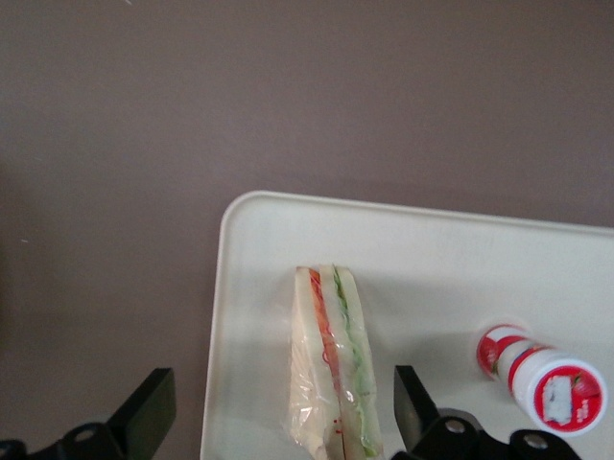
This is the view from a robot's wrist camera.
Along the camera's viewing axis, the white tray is 318 mm out.
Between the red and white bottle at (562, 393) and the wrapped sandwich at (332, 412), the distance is 146 mm.
